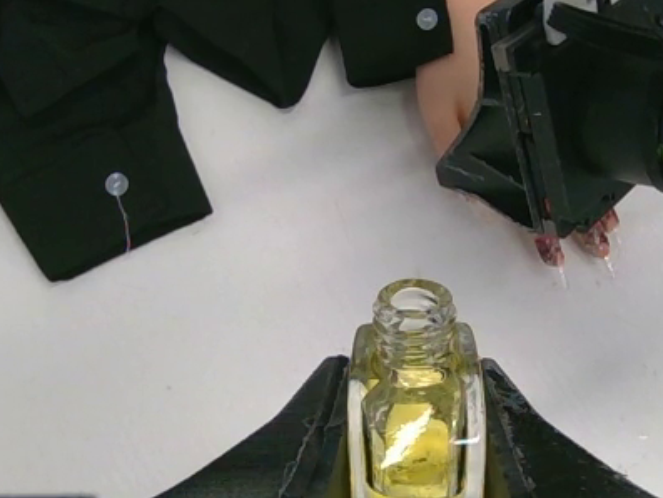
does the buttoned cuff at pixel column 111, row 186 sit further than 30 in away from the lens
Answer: No
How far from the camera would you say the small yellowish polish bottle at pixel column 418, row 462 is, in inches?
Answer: Roughly 4.2 in
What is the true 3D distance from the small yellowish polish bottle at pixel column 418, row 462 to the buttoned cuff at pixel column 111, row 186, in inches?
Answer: Roughly 12.5 in
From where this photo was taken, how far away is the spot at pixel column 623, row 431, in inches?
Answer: Roughly 14.6 in
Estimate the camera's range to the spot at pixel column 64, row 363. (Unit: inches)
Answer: Roughly 14.7 in
